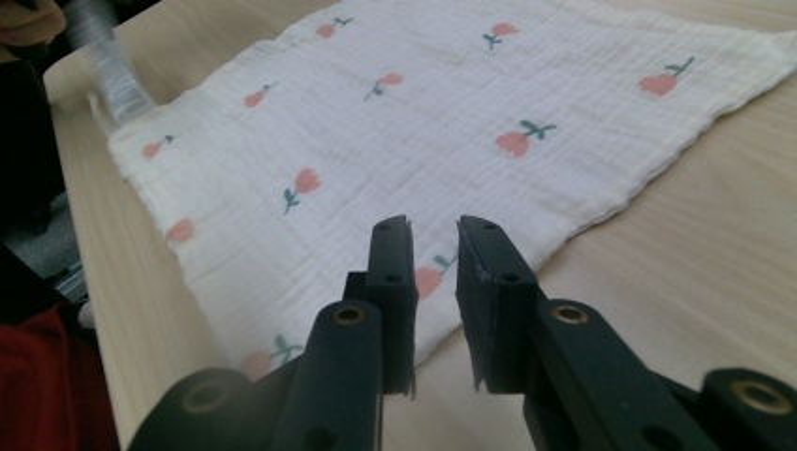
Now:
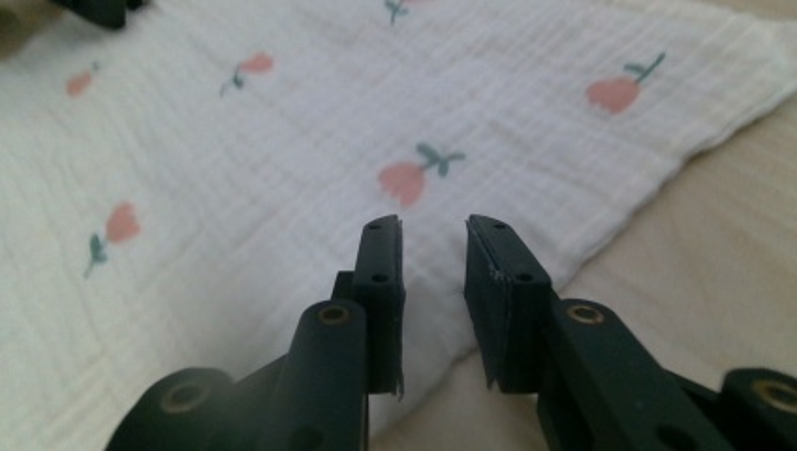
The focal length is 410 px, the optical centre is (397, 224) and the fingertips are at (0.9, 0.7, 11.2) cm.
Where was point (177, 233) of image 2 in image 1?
[351, 183]
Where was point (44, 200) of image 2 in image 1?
[243, 171]
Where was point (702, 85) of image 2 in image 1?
[722, 74]
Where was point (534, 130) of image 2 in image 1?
[604, 108]
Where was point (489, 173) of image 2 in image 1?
[574, 135]
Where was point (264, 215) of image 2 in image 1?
[416, 167]
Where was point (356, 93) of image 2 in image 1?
[469, 93]
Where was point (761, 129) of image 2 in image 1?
[766, 100]
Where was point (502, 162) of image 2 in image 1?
[583, 128]
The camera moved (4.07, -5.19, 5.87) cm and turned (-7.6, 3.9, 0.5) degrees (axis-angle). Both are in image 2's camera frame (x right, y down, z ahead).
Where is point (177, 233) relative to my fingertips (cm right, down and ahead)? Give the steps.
Match in image 1: (351, 183)
Lens distortion: small
With the camera's turn undone = (351, 183) rotated by (7.6, -3.9, -0.5) degrees = (320, 127)
Disparity in x = 320 - 177 = 143 px
Pixels from centre = 320 - 397 = -77 px
Depth = (focal length * move right - pixels from centre * move ahead) / disparity = (410 * 4.07 - (-77) * 5.87) / 143 = (1668.7 - (-451.99)) / 143 = 2120.69 / 143 = 14.8 cm
Right of the camera = (x - centre x) * depth / focal length = (177 - 397) * 14.8 / 410 = -7.9 cm
Down from the camera = (y - centre y) * depth / focal length = (233 - 224) * 14.8 / 410 = 0.3 cm
From the fingertips = (right, down, depth) - fingertips = (-7.9, 0.3, 14.8) - (0.9, 0.7, 11.2) = (-8.8, -0.4, 3.6) cm
Is that point where the fingertips would close? no
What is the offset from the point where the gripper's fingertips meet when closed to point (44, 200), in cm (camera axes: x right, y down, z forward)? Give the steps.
Match in image 1: (243, 171)
Lens distortion: small
With the camera's turn undone = (243, 171) rotated by (7.6, -3.9, -0.5) degrees = (205, 114)
Disparity in x = 205 - 44 = 161 px
Pixels from centre = 205 - 397 = -192 px
Depth = (focal length * move right - pixels from centre * move ahead) / disparity = (410 * 4.07 - (-192) * 5.87) / 161 = (1668.7 - (-1127.04)) / 161 = 2795.74 / 161 = 17.4 cm
Right of the camera ≈ -15.2 cm
Down from the camera ≈ -1.1 cm
From the fingertips = (right, down, depth) - fingertips = (-15.2, -1.1, 17.4) - (0.9, 0.7, 11.2) = (-16.1, -1.8, 6.2) cm
Is that point where the fingertips would close? no
